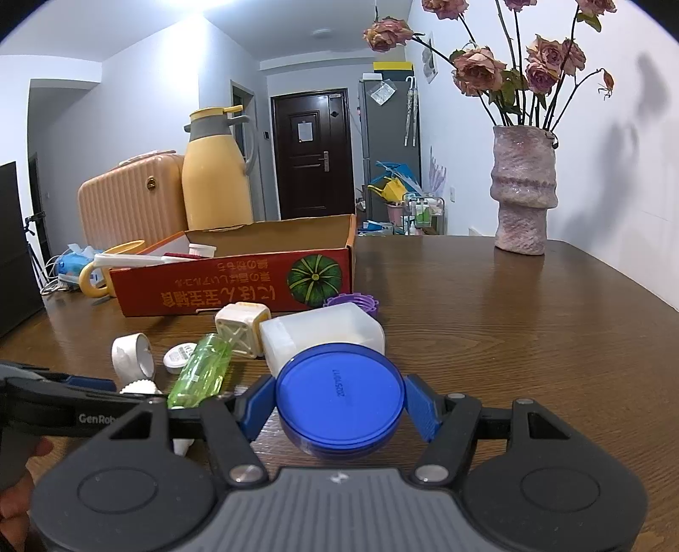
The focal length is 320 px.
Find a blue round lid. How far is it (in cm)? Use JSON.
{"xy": [340, 395], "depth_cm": 13.7}
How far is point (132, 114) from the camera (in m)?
2.23
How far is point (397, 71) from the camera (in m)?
2.47
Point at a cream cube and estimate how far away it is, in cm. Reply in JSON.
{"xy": [239, 321], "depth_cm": 25.9}
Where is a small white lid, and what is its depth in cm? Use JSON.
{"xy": [175, 359], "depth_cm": 25.9}
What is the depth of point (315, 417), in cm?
12.7
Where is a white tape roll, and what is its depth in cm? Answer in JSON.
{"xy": [130, 351], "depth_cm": 21.8}
